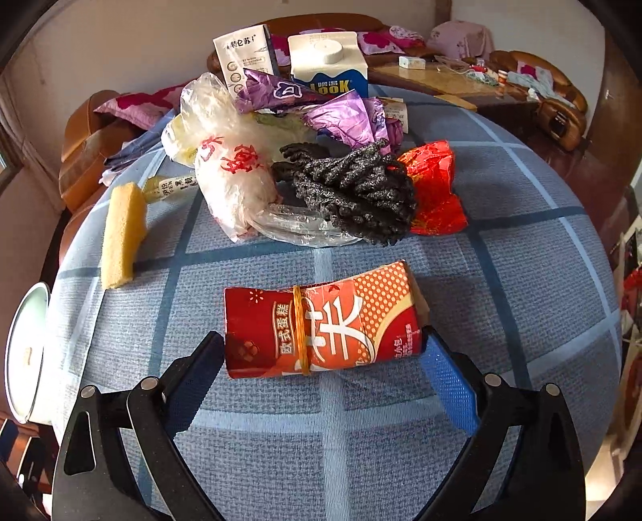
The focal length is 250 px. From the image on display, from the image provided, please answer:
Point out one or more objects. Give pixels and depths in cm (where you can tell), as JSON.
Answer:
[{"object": "red wrapper", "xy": [433, 192], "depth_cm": 12.3}, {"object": "milk carton", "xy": [329, 64], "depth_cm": 17.5}, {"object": "clear plastic bag", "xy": [229, 172]}, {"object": "red snack packet", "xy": [321, 327], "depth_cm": 10.5}, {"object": "blue checked tablecloth", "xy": [329, 433], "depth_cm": 9.3}, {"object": "yellow sponge", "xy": [122, 233], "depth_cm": 15.0}]

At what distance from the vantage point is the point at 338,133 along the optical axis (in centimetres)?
15.8

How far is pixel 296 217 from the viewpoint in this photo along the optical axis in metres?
0.148

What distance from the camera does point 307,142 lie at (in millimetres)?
184

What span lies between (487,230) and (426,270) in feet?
0.206

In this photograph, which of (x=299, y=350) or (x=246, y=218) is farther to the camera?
(x=246, y=218)

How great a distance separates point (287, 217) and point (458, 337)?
0.390ft

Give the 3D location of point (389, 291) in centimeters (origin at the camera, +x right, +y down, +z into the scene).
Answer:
(3.1, 1.2, 10.4)

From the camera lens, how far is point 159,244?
17.4cm

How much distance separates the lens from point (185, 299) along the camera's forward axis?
14.3 cm

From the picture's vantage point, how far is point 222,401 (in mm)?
106

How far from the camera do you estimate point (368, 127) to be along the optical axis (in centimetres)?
14.6

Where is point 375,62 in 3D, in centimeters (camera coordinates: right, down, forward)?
(47.6, -165.6, 150.3)

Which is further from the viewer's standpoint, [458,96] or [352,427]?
[458,96]

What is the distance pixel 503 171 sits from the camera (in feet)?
0.567

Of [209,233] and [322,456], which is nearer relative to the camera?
[322,456]

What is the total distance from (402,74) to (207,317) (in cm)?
135.4

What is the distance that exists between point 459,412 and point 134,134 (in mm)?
1530
